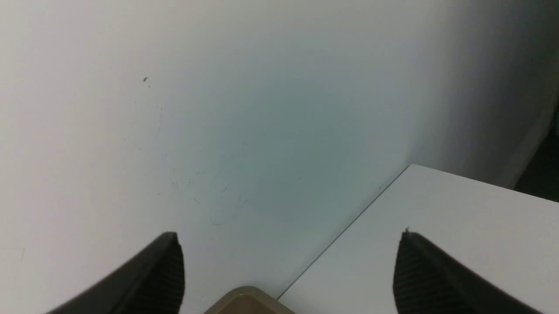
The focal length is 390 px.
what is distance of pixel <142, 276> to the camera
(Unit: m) 0.088
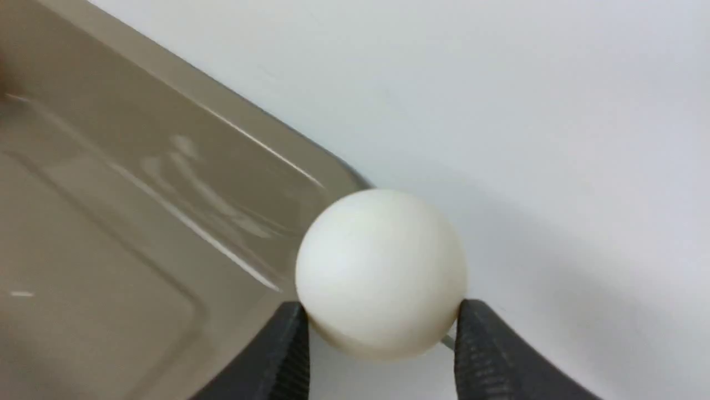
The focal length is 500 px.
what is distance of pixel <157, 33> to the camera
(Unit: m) 0.239
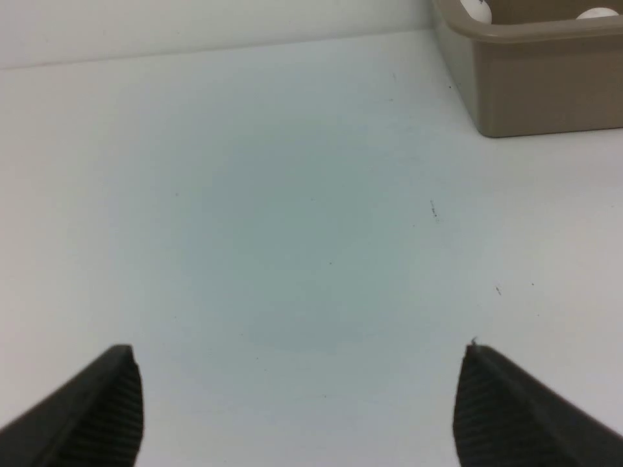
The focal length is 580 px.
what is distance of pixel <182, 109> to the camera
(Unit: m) 0.479
